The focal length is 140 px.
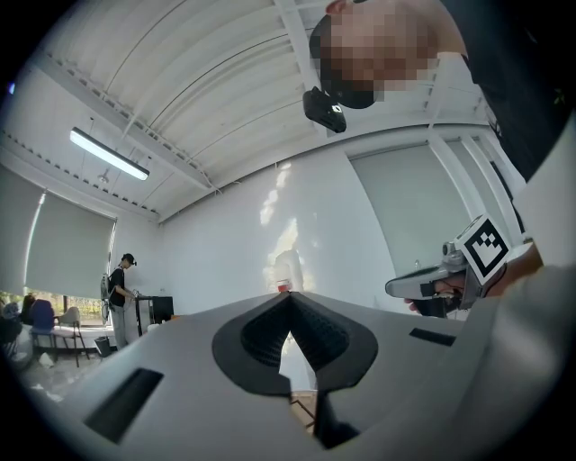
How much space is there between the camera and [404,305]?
1001mm

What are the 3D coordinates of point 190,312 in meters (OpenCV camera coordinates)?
(-1.605, 1.399, 1.731)

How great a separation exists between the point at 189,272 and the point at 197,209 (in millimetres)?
1151

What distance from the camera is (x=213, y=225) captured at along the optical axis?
201.3cm

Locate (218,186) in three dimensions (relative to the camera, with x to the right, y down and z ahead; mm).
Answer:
(-1137, -666, 2022)

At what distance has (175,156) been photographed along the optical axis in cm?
142.2

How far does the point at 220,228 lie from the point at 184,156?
1.187 m

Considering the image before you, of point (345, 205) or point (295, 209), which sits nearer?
point (345, 205)

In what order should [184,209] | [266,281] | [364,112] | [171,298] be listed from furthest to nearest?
[184,209] > [171,298] > [364,112] > [266,281]

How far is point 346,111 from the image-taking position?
1347 millimetres

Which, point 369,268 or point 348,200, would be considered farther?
point 348,200

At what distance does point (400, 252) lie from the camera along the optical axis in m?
1.257

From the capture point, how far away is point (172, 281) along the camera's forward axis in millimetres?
2047

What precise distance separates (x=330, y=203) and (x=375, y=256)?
0.747 metres

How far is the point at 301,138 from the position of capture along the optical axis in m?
1.701

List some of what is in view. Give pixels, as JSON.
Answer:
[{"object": "bare ribbed ceiling", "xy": [224, 81]}]

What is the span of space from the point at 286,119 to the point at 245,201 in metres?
1.237

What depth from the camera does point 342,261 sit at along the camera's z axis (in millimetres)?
1317
